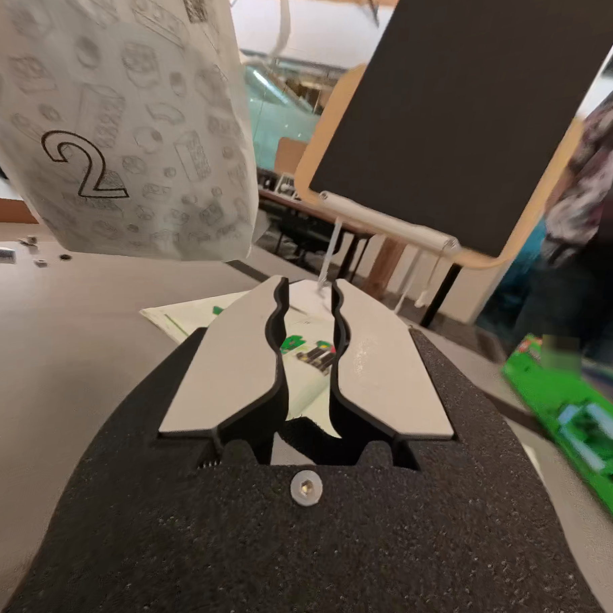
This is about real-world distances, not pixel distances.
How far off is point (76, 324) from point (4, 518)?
6.01 inches

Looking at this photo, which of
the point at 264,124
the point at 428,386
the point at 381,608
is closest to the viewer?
the point at 381,608

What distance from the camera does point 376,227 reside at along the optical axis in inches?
15.34

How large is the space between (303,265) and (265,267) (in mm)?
2186

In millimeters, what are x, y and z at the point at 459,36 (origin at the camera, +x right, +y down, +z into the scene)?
(215, -378, 369)

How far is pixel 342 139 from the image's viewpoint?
0.416m

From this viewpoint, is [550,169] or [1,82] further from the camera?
[550,169]

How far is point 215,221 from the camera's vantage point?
0.177 meters

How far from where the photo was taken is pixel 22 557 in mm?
111

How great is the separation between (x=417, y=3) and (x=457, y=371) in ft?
1.893

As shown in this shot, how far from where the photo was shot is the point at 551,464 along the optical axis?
27.8 cm

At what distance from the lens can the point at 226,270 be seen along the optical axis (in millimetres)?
464

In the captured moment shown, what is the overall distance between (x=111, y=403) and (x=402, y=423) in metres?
0.193

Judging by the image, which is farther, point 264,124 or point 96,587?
point 264,124

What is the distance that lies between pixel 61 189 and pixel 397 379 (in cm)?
17.8

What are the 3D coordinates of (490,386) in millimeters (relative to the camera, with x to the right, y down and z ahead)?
(273, 118, 402)

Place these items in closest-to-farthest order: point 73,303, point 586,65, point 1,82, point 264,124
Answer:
point 1,82 → point 73,303 → point 586,65 → point 264,124

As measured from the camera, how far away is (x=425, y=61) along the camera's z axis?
0.382 m

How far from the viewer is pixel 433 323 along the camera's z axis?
3038 millimetres

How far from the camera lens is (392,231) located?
0.380 m

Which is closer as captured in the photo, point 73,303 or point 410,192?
point 73,303

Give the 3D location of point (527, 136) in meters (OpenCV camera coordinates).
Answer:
(0.279, -0.216, 0.336)

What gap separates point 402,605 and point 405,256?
384.3 cm
